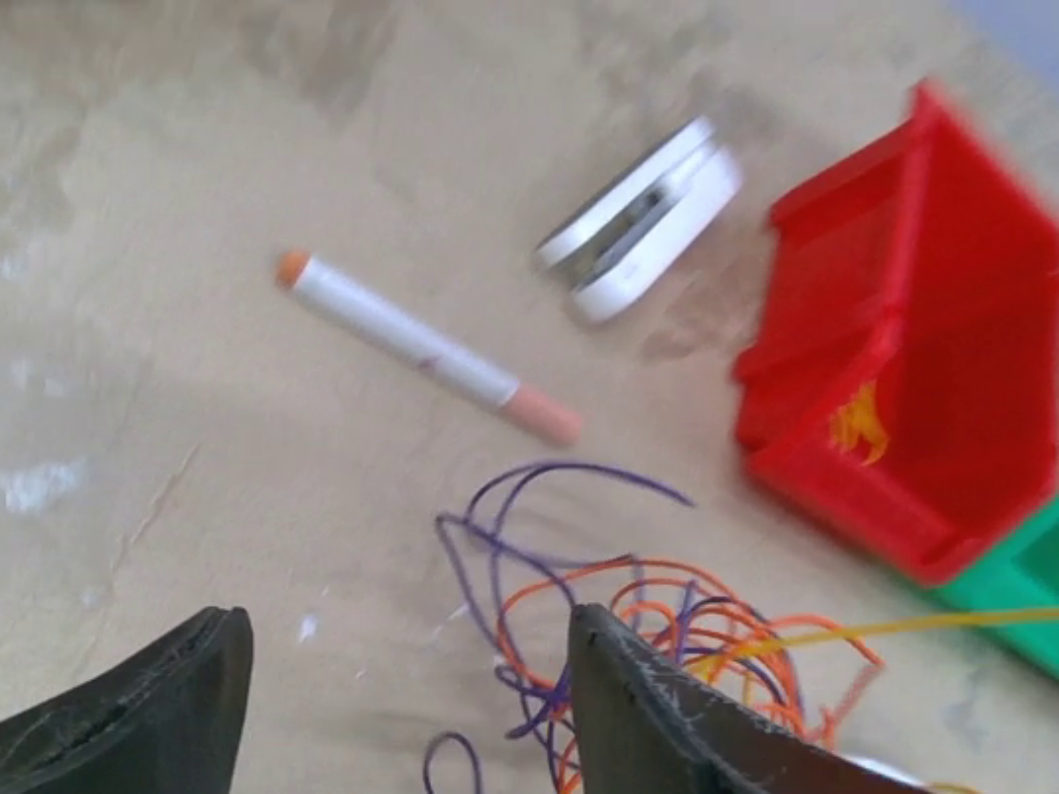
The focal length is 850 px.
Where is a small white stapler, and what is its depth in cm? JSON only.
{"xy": [609, 251], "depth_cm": 32.9}
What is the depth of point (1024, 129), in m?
0.571
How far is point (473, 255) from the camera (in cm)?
32.3
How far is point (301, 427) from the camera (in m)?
0.276
